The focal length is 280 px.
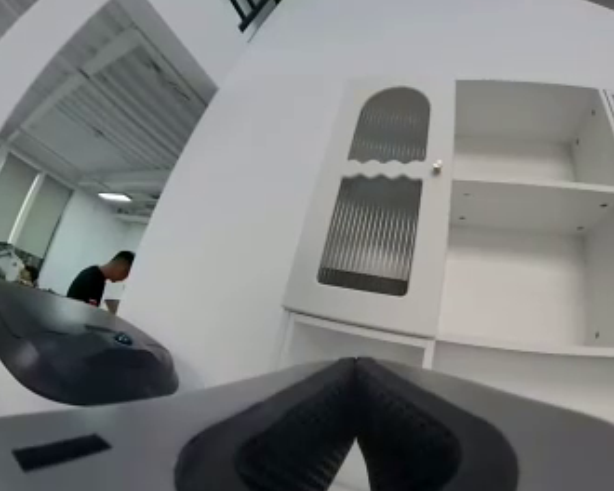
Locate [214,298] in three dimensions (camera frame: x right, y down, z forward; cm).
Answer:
(-32.5, 18.7, 98.5)

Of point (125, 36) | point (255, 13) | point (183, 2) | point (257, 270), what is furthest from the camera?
point (255, 13)

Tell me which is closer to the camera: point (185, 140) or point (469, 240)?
point (469, 240)

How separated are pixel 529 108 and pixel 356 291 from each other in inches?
27.40

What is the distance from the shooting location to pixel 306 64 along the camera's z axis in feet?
4.271

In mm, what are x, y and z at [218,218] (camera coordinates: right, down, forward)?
(-355, -104, 1119)

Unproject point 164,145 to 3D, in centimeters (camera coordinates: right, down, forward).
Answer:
(-166.7, -110.6, 301.7)

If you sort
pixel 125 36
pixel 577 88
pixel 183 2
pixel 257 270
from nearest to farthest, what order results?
pixel 577 88, pixel 257 270, pixel 183 2, pixel 125 36

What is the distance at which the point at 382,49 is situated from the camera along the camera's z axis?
1122 mm

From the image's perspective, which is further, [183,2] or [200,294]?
[183,2]

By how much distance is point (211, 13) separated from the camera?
53.73 inches

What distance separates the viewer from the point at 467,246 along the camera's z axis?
2.253ft

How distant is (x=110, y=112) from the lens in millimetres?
2580

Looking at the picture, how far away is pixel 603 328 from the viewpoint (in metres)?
0.407

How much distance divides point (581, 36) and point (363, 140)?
1.309 m

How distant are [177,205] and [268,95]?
27.34 inches

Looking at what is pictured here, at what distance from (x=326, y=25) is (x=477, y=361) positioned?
6.075 ft

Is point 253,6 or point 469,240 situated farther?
point 253,6

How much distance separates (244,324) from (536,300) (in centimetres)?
84.7

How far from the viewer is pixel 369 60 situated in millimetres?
1124

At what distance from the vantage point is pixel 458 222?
68.8cm

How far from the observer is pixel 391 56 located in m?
1.077

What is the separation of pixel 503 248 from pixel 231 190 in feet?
3.297
